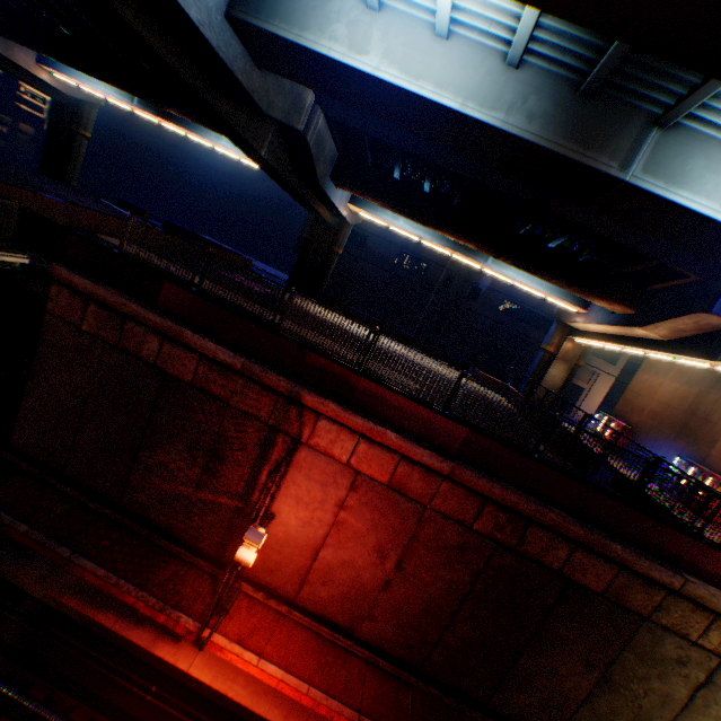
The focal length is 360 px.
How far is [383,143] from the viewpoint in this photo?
17.0m

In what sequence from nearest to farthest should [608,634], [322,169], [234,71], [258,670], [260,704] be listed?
1. [260,704]
2. [258,670]
3. [608,634]
4. [234,71]
5. [322,169]

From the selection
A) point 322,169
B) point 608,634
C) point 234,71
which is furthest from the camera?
point 322,169

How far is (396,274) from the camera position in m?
40.7

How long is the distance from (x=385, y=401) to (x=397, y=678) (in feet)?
25.7

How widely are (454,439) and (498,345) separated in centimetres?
3389

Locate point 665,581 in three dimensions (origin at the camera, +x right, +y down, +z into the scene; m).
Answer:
(7.34, 5.33, 8.67)

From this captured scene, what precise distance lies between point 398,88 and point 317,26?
8.12 feet

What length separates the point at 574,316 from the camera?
25.1m

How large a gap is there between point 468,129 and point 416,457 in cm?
838

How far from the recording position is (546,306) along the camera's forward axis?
3882 centimetres

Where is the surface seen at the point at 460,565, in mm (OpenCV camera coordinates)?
(2684, 5488, 9624)

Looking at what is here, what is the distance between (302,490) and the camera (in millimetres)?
9988

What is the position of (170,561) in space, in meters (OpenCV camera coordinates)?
(-5.43, 5.76, 10.34)

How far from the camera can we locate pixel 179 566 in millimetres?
10302

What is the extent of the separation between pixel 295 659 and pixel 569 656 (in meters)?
7.20

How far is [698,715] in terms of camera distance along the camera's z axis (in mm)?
9199

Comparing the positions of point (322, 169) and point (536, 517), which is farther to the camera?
point (322, 169)

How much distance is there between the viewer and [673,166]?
8.07 m

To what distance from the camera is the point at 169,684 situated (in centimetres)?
819

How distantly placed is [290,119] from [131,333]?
32.8 ft

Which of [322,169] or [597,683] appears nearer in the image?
[597,683]
